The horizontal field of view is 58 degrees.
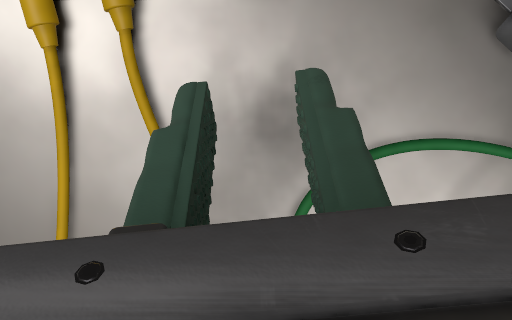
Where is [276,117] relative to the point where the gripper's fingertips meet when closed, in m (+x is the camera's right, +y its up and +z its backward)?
(0.011, 0.001, -0.079)

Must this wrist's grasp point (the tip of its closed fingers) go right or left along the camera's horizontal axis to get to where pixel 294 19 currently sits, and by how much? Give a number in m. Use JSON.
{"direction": "right", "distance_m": 0.020}

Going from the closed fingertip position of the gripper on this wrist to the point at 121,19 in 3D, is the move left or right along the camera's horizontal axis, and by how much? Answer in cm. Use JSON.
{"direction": "left", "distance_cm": 6.4}

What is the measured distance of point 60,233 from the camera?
0.824 ft

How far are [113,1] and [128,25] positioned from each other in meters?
0.01

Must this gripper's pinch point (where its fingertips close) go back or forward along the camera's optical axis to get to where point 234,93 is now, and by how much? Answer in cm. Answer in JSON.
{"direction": "forward", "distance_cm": 7.8}

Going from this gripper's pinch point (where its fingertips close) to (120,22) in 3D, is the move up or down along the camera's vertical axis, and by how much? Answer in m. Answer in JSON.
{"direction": "up", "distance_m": 0.046}

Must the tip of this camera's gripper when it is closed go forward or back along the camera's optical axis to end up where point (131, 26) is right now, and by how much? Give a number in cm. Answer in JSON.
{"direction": "forward", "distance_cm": 6.4}

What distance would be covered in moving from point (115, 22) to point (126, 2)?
1.1 centimetres

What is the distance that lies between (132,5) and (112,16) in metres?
0.01

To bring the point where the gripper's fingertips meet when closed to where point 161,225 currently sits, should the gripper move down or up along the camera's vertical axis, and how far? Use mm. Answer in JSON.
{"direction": "down", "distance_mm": 34}

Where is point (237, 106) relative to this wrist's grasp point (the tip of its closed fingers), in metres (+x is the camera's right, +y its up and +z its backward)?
(-0.009, 0.007, -0.079)

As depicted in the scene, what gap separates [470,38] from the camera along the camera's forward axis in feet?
0.76

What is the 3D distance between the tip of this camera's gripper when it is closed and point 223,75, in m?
0.08

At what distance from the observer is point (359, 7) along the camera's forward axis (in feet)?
0.76

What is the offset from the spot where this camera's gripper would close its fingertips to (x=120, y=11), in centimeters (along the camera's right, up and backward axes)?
(-6.4, 5.0, -5.9)

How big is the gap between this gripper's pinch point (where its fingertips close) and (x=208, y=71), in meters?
0.08

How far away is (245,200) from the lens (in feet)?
0.82

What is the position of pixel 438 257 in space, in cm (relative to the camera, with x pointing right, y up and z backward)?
(2.7, -1.4, -6.8)

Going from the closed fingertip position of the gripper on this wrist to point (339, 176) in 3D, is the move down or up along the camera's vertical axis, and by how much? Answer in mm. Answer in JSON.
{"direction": "down", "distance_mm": 25}
